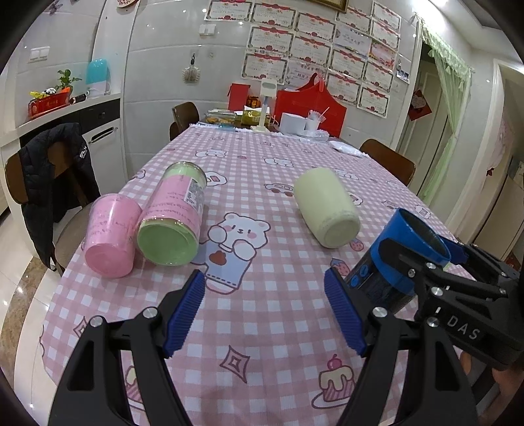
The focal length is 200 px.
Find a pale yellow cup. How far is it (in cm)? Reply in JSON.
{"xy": [327, 208], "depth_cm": 23.9}
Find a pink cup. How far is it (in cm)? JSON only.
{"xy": [110, 236], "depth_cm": 14.4}
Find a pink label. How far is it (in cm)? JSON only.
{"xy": [175, 215], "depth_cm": 16.8}
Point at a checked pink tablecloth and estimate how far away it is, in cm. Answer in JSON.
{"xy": [262, 164], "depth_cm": 47.6}
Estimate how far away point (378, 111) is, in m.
1.185
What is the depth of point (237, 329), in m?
0.158
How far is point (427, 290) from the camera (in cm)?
7.5
